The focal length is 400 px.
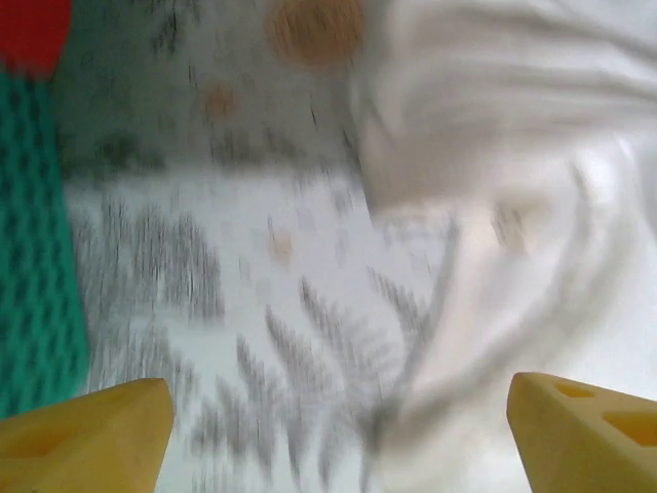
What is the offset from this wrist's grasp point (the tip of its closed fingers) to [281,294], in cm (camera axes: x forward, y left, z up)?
(8.0, 2.4, 1.4)

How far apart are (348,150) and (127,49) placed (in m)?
0.103

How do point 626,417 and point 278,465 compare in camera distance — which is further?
point 278,465

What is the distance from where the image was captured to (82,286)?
0.174 m

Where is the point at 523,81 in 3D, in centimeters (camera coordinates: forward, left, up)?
(16.9, -8.1, 7.1)

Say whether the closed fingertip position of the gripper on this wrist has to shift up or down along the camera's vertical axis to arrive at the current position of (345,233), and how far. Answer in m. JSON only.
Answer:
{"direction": "up", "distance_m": 0.040}

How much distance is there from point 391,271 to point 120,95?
0.455 feet

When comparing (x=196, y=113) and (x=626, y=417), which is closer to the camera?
(x=626, y=417)

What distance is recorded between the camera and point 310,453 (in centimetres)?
17.8

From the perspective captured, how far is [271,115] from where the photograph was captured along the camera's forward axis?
0.558 ft

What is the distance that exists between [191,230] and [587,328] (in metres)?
0.179

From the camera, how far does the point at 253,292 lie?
0.174 metres

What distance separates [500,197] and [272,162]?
9.9 cm

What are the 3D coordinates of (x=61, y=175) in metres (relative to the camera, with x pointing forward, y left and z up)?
(0.171, 0.117, 0.031)

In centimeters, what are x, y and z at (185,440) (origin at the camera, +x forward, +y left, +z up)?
(17.8, 6.6, -8.6)

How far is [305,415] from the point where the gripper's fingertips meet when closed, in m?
0.093

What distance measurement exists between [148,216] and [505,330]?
6.43 inches

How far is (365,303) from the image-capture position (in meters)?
0.174

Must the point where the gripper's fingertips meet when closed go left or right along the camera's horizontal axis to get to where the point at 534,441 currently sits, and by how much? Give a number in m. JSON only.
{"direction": "right", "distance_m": 0.041}

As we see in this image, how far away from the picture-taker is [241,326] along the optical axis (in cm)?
17.5

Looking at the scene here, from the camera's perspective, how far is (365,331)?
175 millimetres

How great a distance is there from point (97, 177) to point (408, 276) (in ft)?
0.463

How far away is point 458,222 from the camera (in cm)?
17.2

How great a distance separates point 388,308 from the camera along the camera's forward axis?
0.572 feet

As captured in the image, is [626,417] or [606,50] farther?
[606,50]
